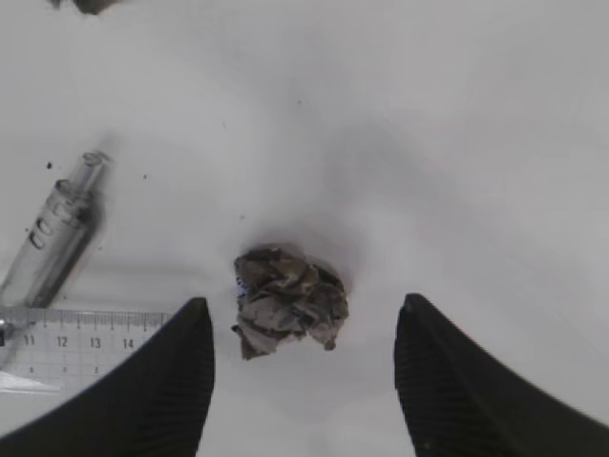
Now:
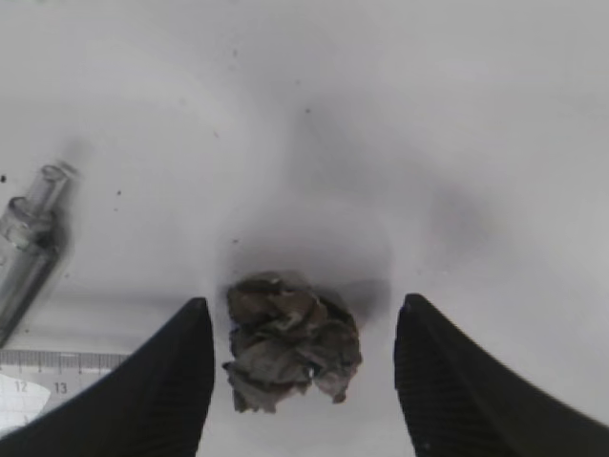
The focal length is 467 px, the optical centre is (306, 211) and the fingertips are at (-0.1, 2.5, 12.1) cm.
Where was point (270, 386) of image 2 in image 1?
[271, 333]
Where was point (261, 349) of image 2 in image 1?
[263, 303]
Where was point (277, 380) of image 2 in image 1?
[277, 328]
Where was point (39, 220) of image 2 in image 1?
[80, 197]
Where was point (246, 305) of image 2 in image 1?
[251, 268]
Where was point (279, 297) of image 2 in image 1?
[278, 262]
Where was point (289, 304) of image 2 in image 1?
[287, 267]
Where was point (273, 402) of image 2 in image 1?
[274, 345]
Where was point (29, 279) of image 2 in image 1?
[69, 249]
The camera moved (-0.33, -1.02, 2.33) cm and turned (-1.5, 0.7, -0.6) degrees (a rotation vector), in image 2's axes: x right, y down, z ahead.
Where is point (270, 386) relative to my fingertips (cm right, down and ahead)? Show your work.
Match in image 1: (271, 333)
Lens distortion: small
Without the rotation = (271, 333) rotated by (1.5, -0.7, 0.6) degrees = (264, 320)
Disparity in y = 320 - 386 = -66 px
Pixels from centre = 320 - 211 = 109 px
Depth = (focal length × move down - pixels from centre × move ahead) / disparity = (467 × (-1.02) - 109 × 2.33) / (-66) = (-476.34 - 253.97) / (-66) = -730.31 / (-66) = 11.1 cm
Right of the camera = (x - centre x) × depth / focal length = (270 - 306) × 11.1 / 467 = -0.9 cm
Down from the camera = (y - centre y) × depth / focal length = (386 - 211) × 11.1 / 467 = 4.2 cm
Offset = (right, down, depth) - fingertips = (-0.9, 4.2, 11.1) - (-0.1, 2.5, 12.1) = (-0.8, 1.7, -1.0) cm
If I closed now, would that point be between the fingertips? maybe
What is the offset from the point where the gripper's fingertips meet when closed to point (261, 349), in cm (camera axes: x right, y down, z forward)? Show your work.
Match in image 1: (263, 303)
Lens distortion: small
Without the rotation = (263, 303) rotated by (1.5, -0.7, 0.6) degrees = (257, 290)
Disparity in y = 290 - 349 = -59 px
Pixels from centre = 290 - 211 = 79 px
Depth = (focal length × move down - pixels from centre × move ahead) / disparity = (467 × (-1.02) - 79 × 2.33) / (-59) = (-476.34 - 184.07) / (-59) = -660.41 / (-59) = 11.2 cm
Right of the camera = (x - centre x) × depth / focal length = (261 - 306) × 11.2 / 467 = -1.1 cm
Down from the camera = (y - centre y) × depth / focal length = (349 - 211) × 11.2 / 467 = 3.3 cm
Offset = (right, down, depth) - fingertips = (-1.1, 3.3, 11.2) - (-0.1, 2.5, 12.1) = (-1.0, 0.8, -0.9) cm
If I closed now, would that point be between the fingertips? yes
